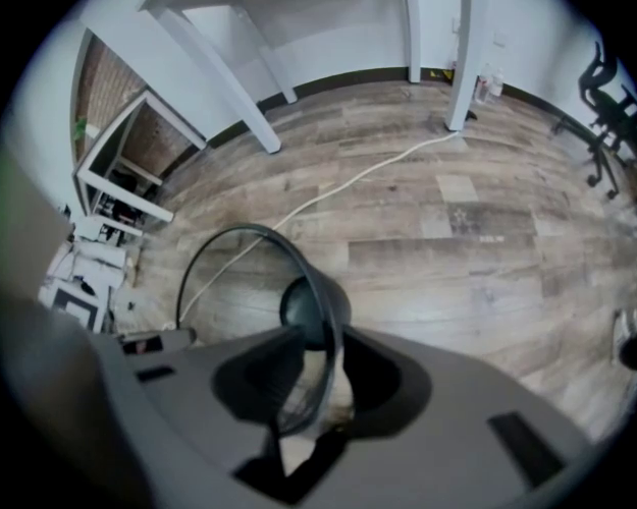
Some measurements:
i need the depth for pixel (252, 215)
~54.1cm
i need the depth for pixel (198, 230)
~66.1cm
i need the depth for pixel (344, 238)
~40.1cm
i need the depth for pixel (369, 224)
~38.9cm
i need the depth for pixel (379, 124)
~46.6cm
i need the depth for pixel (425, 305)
~29.7cm
